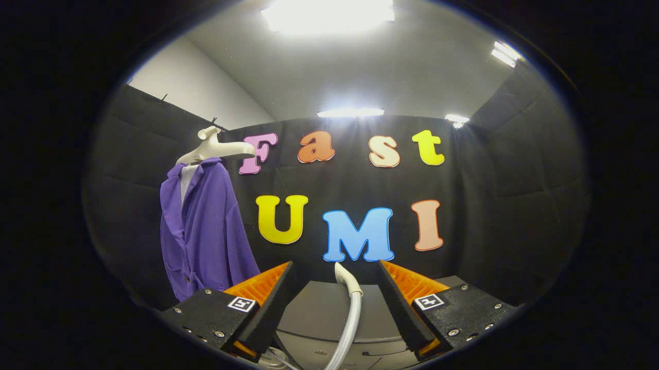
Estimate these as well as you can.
viewer distance to the purple garment (centimeters): 29.7
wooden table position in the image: no wooden table in view
